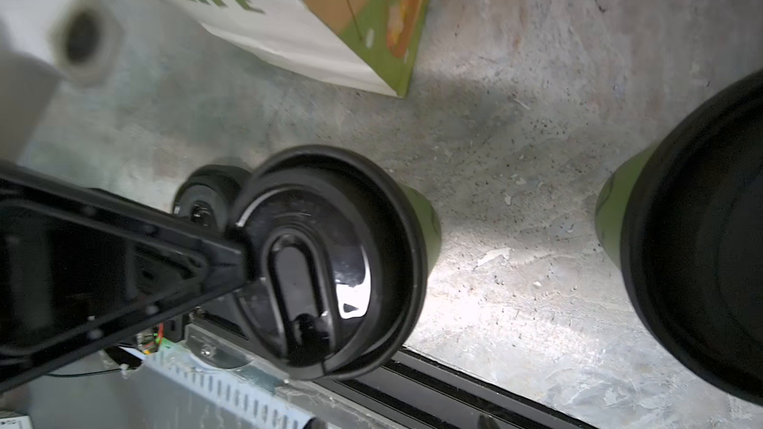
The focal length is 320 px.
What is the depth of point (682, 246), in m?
0.087
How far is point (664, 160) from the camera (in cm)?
9.0
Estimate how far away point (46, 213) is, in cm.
9.6
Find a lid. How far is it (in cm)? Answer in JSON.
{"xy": [731, 247], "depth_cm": 8.0}
